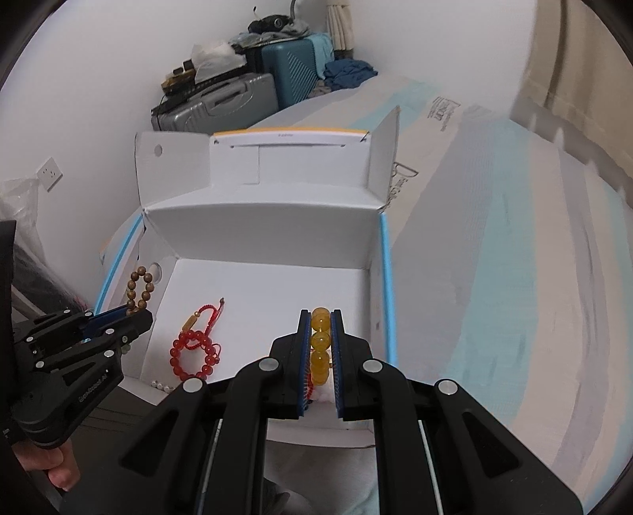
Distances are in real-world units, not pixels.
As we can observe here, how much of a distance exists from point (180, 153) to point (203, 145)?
86 mm

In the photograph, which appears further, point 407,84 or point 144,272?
point 407,84

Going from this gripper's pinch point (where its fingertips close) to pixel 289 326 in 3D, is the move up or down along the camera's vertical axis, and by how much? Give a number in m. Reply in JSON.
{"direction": "down", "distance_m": 0.052}

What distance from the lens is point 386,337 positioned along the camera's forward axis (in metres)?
0.18

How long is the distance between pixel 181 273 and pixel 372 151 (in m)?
0.41

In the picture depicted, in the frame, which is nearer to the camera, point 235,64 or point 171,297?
point 171,297

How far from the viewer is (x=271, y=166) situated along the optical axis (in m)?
0.47

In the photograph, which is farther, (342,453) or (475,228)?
(475,228)

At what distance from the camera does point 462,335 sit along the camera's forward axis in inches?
11.22

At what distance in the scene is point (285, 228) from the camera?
0.30 metres

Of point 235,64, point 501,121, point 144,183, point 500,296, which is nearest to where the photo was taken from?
point 144,183

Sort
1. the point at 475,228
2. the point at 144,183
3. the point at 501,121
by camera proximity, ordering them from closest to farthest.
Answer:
the point at 144,183 < the point at 475,228 < the point at 501,121

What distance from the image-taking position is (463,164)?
1.760ft

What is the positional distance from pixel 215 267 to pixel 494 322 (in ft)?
1.45

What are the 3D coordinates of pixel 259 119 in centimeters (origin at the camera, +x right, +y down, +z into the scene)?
(-24.1, -52.8, 79.7)

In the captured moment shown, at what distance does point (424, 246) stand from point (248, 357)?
31.6 cm

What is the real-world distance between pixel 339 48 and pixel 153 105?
0.84 meters

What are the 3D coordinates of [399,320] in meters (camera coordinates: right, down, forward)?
(0.102, 0.083, 0.307)

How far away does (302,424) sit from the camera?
0.23 meters

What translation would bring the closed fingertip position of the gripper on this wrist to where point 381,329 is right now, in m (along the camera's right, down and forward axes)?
(0.050, 0.026, 0.078)

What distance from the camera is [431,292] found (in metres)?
0.33

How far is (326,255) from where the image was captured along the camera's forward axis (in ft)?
1.10

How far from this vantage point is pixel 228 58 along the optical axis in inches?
23.09

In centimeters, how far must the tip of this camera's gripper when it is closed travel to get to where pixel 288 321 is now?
19.5

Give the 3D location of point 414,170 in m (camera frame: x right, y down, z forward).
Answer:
(0.210, -0.204, 0.513)

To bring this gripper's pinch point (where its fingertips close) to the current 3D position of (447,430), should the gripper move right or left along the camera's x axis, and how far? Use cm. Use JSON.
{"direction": "right", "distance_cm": 3.0}

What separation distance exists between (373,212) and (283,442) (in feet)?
0.78
